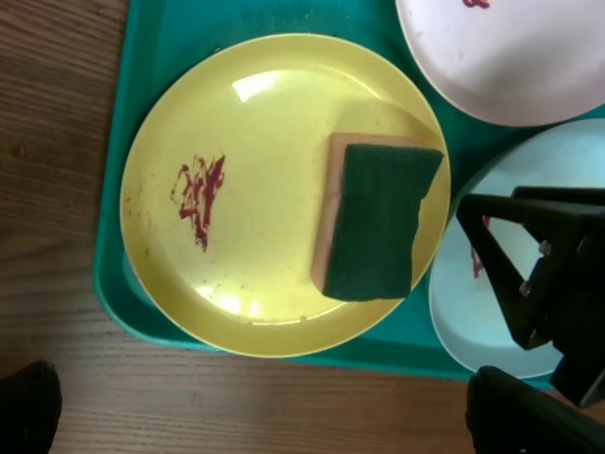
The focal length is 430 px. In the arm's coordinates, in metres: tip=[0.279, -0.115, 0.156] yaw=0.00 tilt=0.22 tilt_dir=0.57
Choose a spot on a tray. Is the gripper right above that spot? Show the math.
Tray: at (180, 30)
Spot straight below the gripper: (211, 201)
Gap right in the picture ≈ -0.014 m
Gap up in the picture ≈ 0.090 m
Picture right, in the arm's axes = (cos(yaw), sin(yaw)) = (cos(0.00), sin(0.00)) = (1.000, 0.000)
Picture up, in the arm's axes = (-sin(yaw), cos(yaw)) = (0.000, 1.000)
Move = gap right × picture right + gap up × picture up = -0.014 × (1.000, 0.000) + 0.090 × (0.000, 1.000) = (-0.014, 0.090) m
Goal = tip + move = (0.279, -0.115) + (-0.014, 0.090) = (0.265, -0.025) m
Distance to move = √((-0.014)² + 0.090²) = 0.091 m
Lined up (within 0.02 m)? 0.091 ≥ 0.02, so no
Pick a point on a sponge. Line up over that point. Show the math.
Sponge: at (383, 167)
Spot straight below the gripper: (211, 201)
Gap right in the picture ≈ 0.088 m
Gap up in the picture ≈ 0.024 m
Picture right, in the arm's axes = (cos(yaw), sin(yaw)) = (cos(0.00), sin(0.00)) = (1.000, 0.000)
Picture up, in the arm's axes = (-sin(yaw), cos(yaw)) = (0.000, 1.000)
Move = gap right × picture right + gap up × picture up = 0.088 × (1.000, 0.000) + 0.024 × (0.000, 1.000) = (0.088, 0.024) m
Goal = tip + move = (0.279, -0.115) + (0.088, 0.024) = (0.367, -0.091) m
Distance to move = √(0.088² + 0.024²) = 0.091 m
Lined up before the move (within 0.02 m)? 0.091 ≥ 0.02, so no
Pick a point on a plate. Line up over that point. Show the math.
Plate: at (241, 123)
Spot straight below the gripper: (211, 201)
Gap right in the picture ≈ 0.017 m
Gap up in the picture ≈ 0.044 m
Picture right, in the arm's axes = (cos(yaw), sin(yaw)) = (cos(0.00), sin(0.00)) = (1.000, 0.000)
Picture up, in the arm's axes = (-sin(yaw), cos(yaw)) = (0.000, 1.000)
Move = gap right × picture right + gap up × picture up = 0.017 × (1.000, 0.000) + 0.044 × (0.000, 1.000) = (0.017, 0.044) m
Goal = tip + move = (0.279, -0.115) + (0.017, 0.044) = (0.296, -0.071) m
Distance to move = √(0.017² + 0.044²) = 0.047 m
Lined up before the move (within 0.02 m)? 0.047 ≥ 0.02, so no
